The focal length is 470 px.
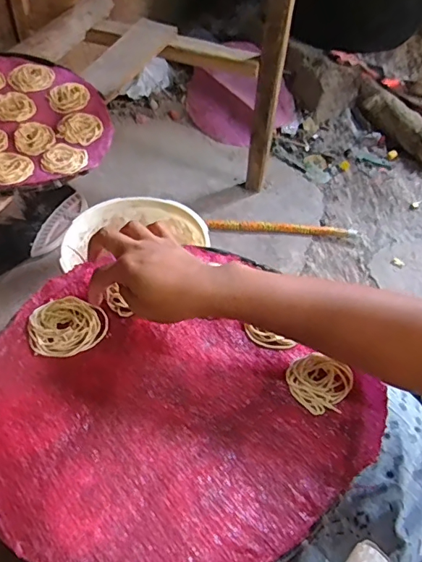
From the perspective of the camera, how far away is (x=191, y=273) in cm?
42.2

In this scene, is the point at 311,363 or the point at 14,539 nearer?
the point at 14,539

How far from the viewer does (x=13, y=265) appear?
3.469 feet

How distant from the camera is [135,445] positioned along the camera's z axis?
39.8 centimetres

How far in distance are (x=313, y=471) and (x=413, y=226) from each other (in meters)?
1.000

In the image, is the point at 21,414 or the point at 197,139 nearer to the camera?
the point at 21,414

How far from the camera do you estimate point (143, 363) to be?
1.487 ft

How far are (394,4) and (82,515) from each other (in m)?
1.364

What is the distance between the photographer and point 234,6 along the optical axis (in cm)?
178.7

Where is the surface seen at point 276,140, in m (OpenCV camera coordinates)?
(0.193, -0.416, 1.418)

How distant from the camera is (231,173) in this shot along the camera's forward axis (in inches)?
52.61

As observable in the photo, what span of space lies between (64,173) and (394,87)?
131.3 centimetres

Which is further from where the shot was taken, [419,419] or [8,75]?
[8,75]

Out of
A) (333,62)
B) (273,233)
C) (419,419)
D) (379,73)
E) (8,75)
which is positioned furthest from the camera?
(379,73)

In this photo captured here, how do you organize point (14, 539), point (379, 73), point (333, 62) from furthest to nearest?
point (379, 73), point (333, 62), point (14, 539)

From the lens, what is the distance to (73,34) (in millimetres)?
1024

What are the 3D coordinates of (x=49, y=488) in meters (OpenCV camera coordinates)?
(-0.129, 0.166, 0.367)

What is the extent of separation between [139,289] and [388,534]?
33.8 cm

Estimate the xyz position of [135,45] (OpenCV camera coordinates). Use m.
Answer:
(-0.163, -0.507, 1.030)

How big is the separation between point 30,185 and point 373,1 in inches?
42.04

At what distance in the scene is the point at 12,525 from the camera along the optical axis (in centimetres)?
34.6

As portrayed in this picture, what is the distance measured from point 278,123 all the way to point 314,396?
1159 millimetres

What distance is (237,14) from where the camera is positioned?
1.776 meters
